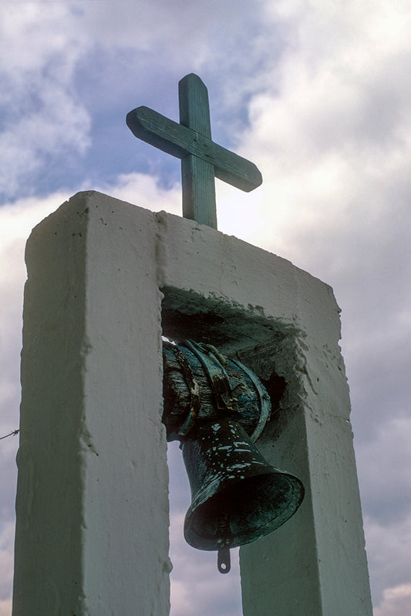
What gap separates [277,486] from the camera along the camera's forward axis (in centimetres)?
242

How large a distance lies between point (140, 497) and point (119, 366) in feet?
1.27

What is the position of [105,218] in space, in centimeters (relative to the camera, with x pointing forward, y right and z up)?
(233, -32, 29)

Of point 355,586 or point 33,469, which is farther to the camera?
point 355,586

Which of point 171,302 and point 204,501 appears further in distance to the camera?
point 171,302

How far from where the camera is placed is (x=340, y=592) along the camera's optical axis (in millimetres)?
2514

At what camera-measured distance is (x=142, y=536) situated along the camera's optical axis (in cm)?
201

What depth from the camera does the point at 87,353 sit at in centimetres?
209

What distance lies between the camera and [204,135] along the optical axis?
119 inches

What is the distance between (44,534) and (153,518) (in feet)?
0.99

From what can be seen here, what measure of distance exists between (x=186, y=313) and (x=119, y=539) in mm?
923

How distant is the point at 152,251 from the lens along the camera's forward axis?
2.43m

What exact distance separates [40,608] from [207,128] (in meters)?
1.98

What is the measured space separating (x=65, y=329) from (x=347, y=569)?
133 cm

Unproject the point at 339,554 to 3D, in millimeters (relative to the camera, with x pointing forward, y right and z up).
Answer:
(2576, 478, -880)

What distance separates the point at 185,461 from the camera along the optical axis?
2430 mm

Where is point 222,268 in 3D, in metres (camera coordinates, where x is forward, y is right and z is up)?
(2.64, 0.06, 0.14)

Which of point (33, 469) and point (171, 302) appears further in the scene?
point (171, 302)

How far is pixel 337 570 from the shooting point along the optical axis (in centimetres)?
254

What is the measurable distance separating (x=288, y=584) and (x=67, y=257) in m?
1.38

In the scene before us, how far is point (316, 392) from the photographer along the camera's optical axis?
2.80 meters
